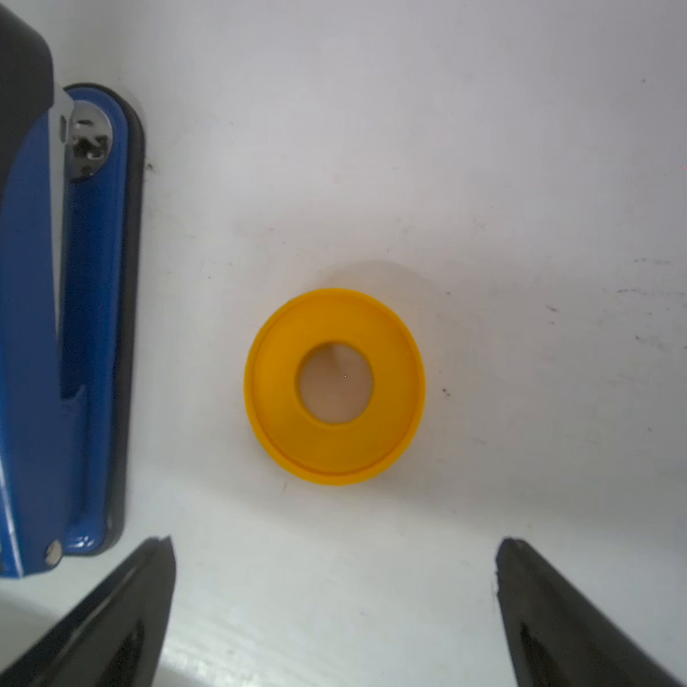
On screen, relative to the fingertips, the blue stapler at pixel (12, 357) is higher.
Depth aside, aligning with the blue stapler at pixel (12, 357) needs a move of 0.081 m to the left and 0.040 m up.
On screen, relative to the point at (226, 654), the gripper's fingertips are higher.
